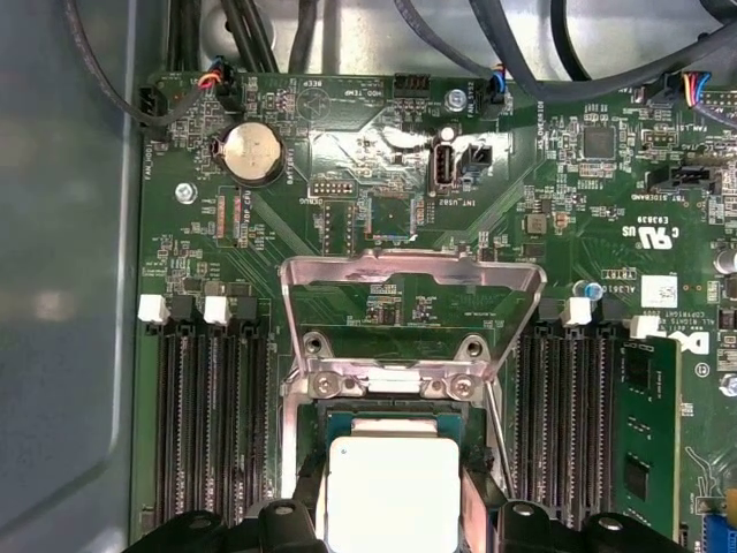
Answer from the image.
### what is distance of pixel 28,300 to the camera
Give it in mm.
112 millimetres

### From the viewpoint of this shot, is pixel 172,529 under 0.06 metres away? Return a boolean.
False

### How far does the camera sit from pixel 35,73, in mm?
112 millimetres

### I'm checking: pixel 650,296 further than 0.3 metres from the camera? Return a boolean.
False

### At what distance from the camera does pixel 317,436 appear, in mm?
158 millimetres

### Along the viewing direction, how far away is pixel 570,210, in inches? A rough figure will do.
6 inches

